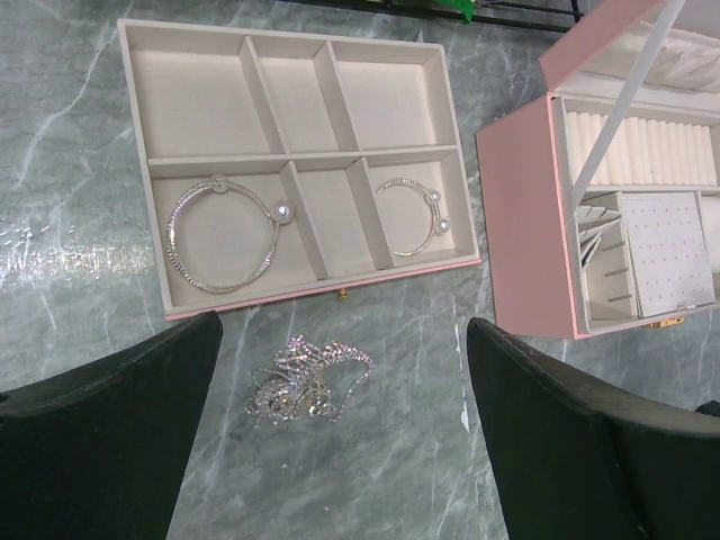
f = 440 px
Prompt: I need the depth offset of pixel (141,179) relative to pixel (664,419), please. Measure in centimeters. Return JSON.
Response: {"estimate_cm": 19.7}

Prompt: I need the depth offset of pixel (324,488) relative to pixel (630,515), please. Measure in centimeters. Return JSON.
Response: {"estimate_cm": 23.6}

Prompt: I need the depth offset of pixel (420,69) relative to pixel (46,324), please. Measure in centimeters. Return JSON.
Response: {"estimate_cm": 10.8}

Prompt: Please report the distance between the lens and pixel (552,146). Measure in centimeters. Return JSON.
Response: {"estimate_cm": 30.1}

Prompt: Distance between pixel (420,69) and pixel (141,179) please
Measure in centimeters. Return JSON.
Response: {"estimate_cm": 22.4}

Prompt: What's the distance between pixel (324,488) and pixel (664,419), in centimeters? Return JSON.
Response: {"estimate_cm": 27.3}

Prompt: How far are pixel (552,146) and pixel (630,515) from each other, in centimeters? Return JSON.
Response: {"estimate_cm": 28.4}

